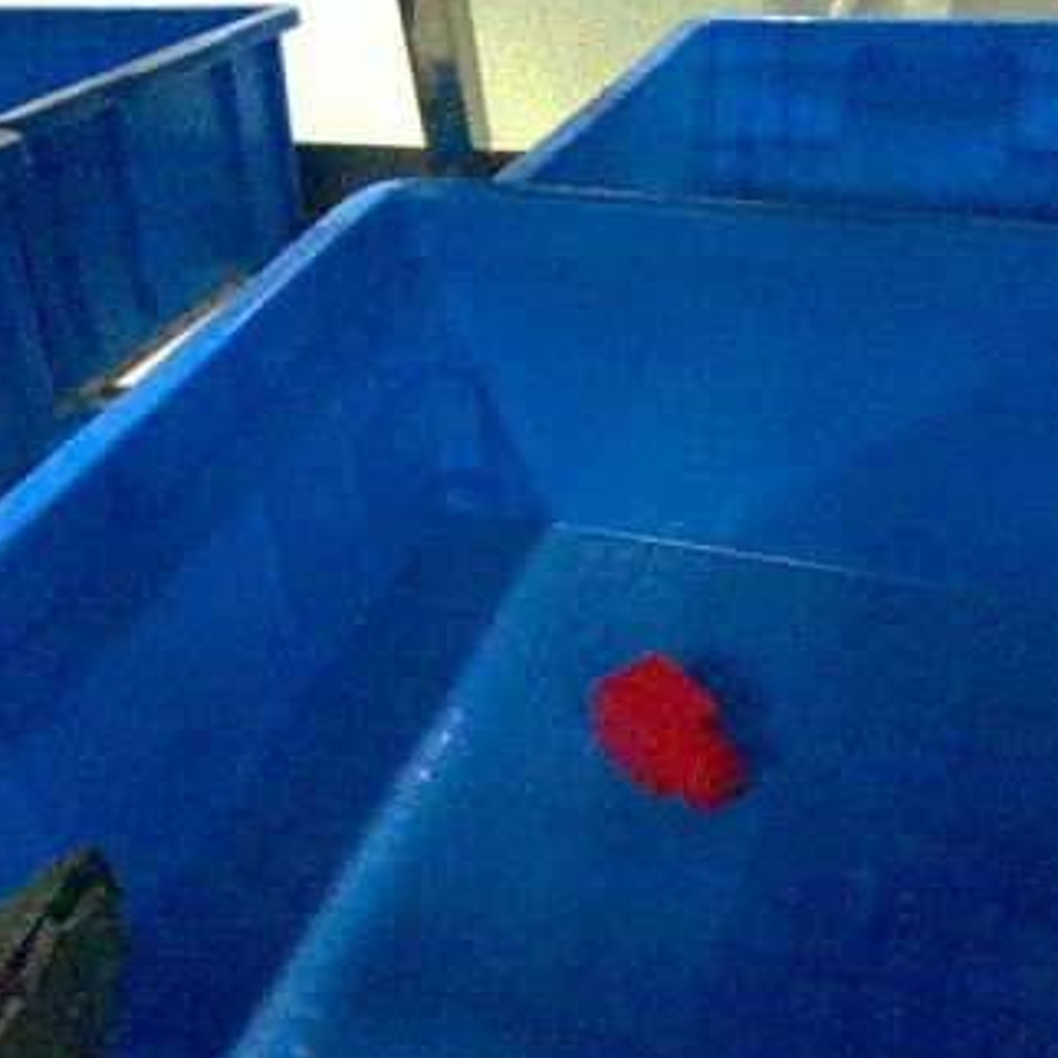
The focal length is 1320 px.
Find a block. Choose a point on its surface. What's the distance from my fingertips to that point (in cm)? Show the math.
Where the fingertips would meet: at (664, 894), depth ≈ 10.1 cm
Block: at (662, 731), depth ≈ 47.3 cm
Ahead = object depth - fingertip depth = 47.3 - 10.1 = 37.2 cm
Right of the fingertips ≈ 3.2 cm
Down from the fingertips ≈ 2.5 cm
Total distance = sqrt(ahead^2 + right^2 + down^2) = sqrt(37.2^2 + 3.2^2 + 2.5^2) = 37.4 cm
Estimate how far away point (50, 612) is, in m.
0.376
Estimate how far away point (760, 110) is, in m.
0.910
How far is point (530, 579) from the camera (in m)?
0.590
